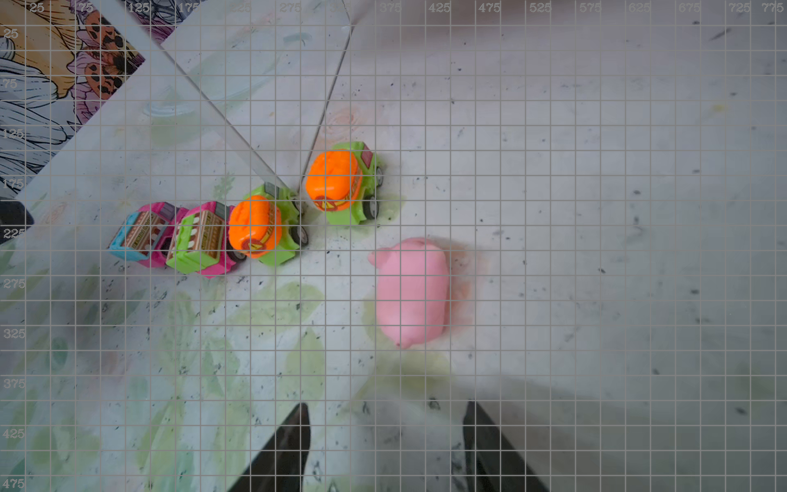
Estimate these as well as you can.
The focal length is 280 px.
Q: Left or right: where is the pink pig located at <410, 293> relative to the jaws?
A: Hmm, right.
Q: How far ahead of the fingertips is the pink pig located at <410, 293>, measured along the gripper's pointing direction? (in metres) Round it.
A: I'd say 0.03 meters.
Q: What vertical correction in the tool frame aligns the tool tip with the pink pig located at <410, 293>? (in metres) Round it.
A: It's 0.03 meters up.
